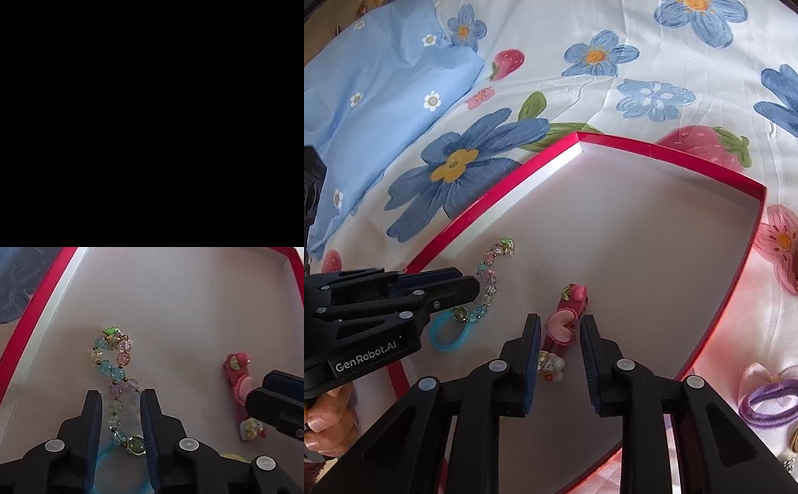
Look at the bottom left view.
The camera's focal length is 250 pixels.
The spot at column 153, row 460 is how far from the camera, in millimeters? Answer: That's 82 millimeters.
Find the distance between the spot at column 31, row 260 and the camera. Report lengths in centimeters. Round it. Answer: Looks like 16 centimeters.
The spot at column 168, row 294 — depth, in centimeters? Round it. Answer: It's about 19 centimeters away.
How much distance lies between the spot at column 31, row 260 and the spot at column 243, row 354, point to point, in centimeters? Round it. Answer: They're about 17 centimeters apart.
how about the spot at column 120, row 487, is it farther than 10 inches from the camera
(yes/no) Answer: No.
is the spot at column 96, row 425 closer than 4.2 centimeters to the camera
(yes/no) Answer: No.
